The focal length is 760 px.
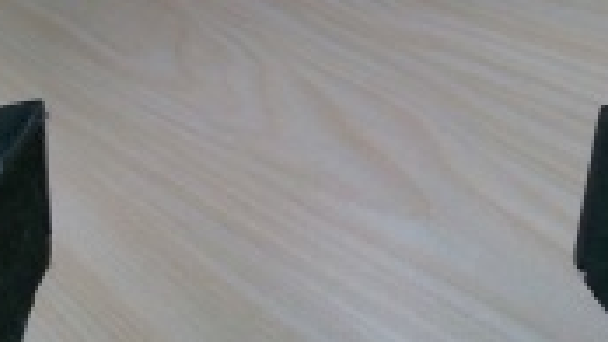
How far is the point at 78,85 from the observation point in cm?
26.7

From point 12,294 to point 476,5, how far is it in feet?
0.728

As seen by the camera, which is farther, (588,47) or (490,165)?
(588,47)

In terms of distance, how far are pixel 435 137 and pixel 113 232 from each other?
101 mm

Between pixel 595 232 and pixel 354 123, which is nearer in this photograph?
pixel 595 232

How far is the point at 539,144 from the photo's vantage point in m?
0.231

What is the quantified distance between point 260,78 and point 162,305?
0.089 meters

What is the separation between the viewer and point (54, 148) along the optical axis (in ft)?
0.820

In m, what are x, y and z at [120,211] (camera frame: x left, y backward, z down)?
(0.056, -0.230, 0.012)

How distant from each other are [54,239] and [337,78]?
0.105m

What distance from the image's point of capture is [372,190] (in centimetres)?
22.6

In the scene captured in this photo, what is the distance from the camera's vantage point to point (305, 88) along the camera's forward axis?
0.255 m

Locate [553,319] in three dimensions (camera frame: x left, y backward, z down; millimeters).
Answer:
(-61, -196, 36)

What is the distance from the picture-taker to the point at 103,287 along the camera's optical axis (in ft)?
0.702

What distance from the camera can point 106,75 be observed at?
0.269m

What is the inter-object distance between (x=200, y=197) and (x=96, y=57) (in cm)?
8.2

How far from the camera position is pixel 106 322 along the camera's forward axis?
0.207 meters

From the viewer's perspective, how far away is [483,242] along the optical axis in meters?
0.212

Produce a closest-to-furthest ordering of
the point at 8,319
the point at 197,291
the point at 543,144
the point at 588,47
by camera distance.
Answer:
the point at 8,319 < the point at 197,291 < the point at 543,144 < the point at 588,47

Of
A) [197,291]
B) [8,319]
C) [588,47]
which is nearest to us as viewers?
[8,319]

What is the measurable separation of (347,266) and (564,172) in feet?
0.224

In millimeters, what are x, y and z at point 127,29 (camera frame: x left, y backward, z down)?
(68, -284, -54)

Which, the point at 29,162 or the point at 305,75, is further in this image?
the point at 305,75
